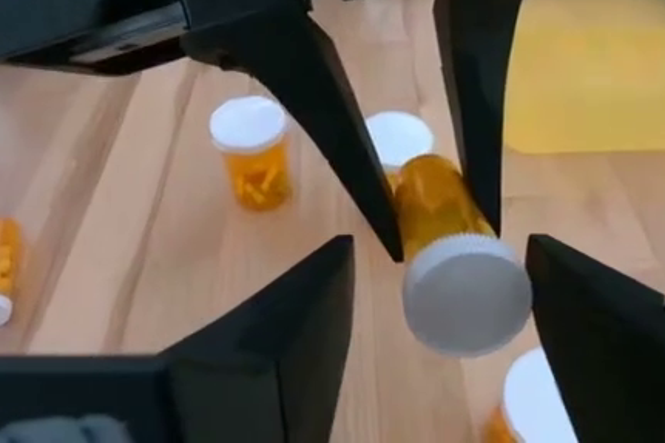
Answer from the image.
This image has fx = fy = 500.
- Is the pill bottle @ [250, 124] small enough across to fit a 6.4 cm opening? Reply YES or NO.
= YES
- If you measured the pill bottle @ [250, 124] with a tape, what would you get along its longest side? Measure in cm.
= 7.5
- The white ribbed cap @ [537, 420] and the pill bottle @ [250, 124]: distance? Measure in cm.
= 21.5
